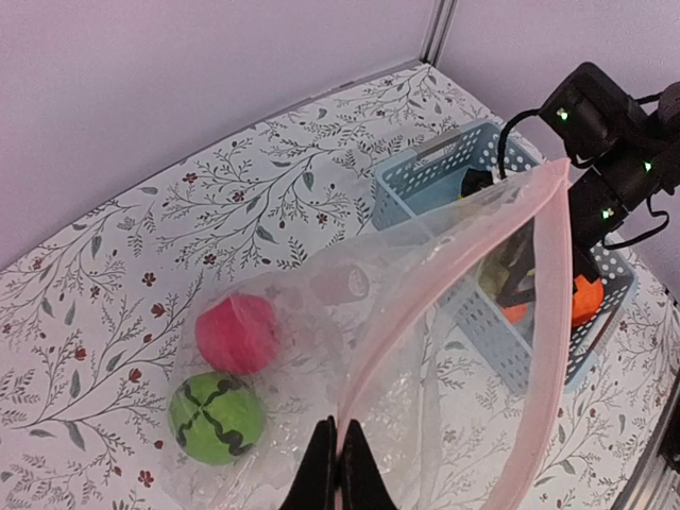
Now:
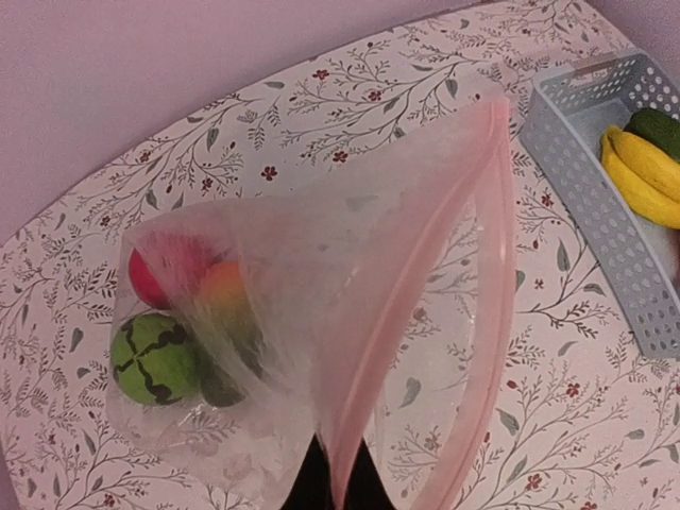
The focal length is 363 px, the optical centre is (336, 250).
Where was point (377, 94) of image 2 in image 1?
[240, 194]
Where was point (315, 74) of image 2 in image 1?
[184, 178]
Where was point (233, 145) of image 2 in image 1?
[115, 252]
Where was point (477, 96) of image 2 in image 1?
[332, 185]
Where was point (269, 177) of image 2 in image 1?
[149, 283]
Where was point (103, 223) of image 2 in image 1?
[5, 331]
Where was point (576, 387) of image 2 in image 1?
[452, 433]
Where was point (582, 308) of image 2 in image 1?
[446, 365]
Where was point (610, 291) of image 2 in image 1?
[471, 345]
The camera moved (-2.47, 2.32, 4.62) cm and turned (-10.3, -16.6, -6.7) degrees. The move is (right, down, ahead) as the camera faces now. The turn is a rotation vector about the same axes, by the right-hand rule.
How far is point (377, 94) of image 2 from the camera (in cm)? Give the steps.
In image 1: (240, 194)
Lens distortion: too large to triangulate
Depth by eye: about 38.0 cm
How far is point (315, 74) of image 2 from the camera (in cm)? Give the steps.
In image 1: (184, 178)
Lens distortion: too large to triangulate
Depth by eye: about 40.0 cm
